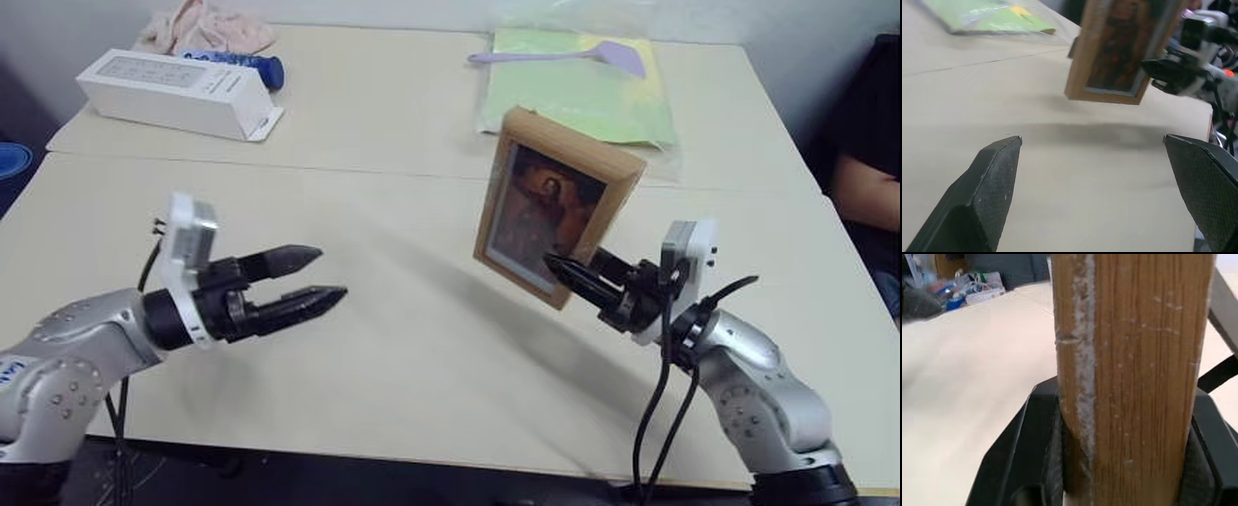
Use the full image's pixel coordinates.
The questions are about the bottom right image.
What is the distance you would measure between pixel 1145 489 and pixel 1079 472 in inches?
0.62

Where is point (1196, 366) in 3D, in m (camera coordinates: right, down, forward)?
(0.025, -0.003, 0.061)

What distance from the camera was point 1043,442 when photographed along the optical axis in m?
0.062

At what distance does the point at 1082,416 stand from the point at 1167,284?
1.21 inches

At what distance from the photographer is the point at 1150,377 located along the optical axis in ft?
0.201

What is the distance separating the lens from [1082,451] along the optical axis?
0.069 m

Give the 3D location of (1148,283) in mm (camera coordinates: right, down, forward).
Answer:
(14, -18, 56)

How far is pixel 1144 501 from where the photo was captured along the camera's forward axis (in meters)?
0.073

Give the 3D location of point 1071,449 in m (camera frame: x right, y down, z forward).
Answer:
(0.000, 0.015, 0.070)

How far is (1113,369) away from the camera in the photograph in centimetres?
6.1

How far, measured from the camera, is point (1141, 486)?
0.234 feet

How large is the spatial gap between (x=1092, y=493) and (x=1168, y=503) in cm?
1.8

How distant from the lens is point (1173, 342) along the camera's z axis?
0.194ft

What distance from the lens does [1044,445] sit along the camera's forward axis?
0.061m

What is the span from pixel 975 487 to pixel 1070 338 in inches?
1.29

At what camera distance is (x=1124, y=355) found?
60 millimetres
